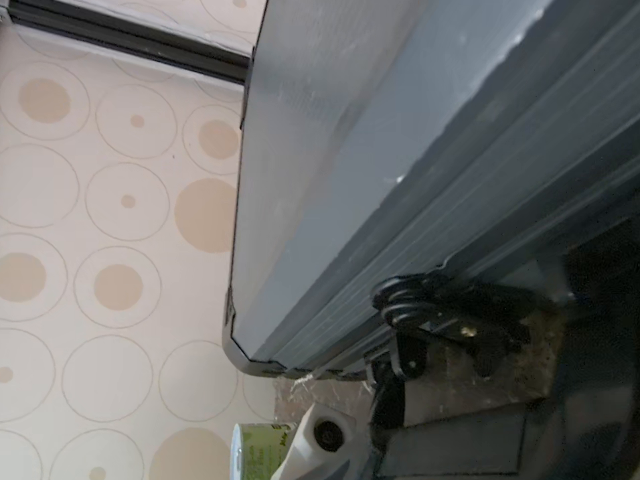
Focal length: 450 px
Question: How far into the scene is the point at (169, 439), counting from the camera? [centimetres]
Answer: 59

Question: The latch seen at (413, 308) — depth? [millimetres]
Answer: 130

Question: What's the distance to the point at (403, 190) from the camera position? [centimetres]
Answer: 9

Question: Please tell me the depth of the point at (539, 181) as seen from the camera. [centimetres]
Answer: 8

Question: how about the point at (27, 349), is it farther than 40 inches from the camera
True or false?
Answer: false

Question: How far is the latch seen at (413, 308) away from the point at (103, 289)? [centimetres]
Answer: 58

